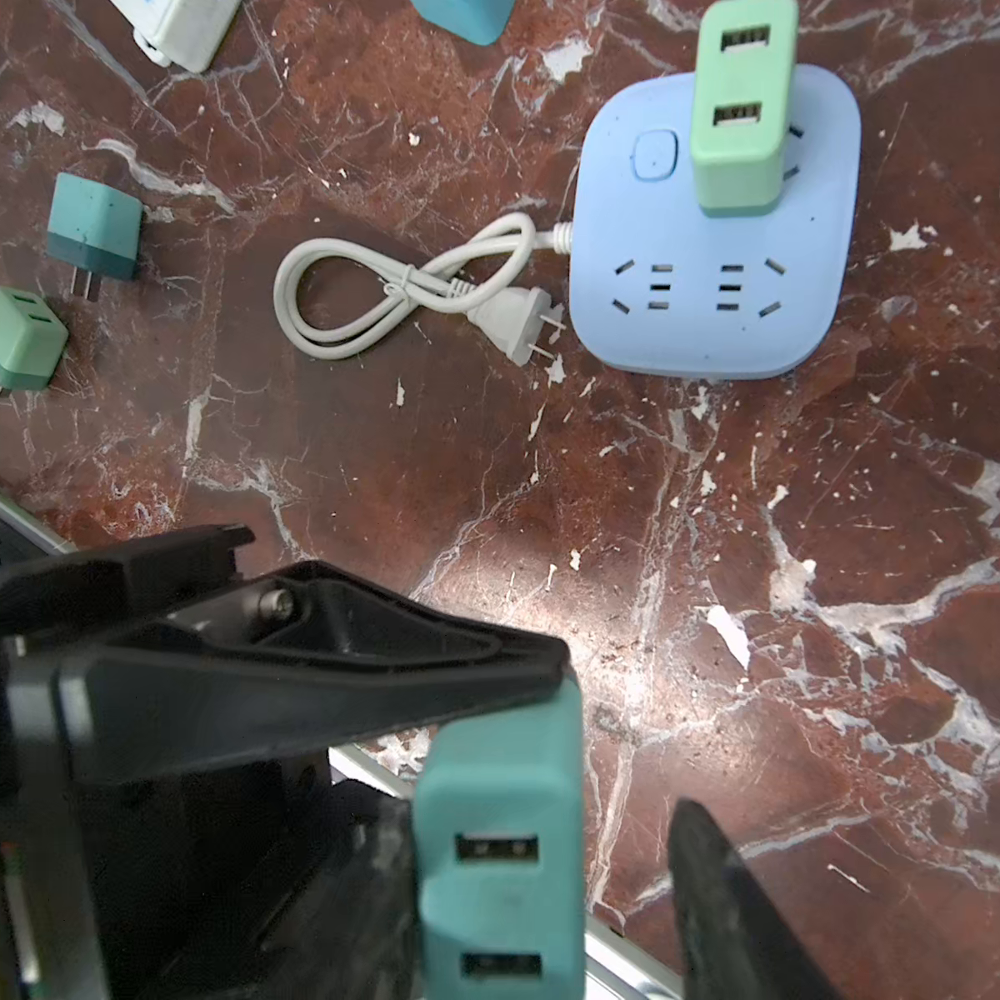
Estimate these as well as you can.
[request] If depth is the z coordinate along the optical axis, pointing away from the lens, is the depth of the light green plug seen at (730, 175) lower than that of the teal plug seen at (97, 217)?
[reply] Yes.
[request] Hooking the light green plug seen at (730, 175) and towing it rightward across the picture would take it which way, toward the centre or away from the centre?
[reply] Away from the centre.
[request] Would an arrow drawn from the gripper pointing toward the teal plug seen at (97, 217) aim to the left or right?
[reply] Left.
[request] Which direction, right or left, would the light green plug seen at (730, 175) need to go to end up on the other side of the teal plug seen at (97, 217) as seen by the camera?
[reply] Left.
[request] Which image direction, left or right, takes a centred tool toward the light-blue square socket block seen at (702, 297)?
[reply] Right.
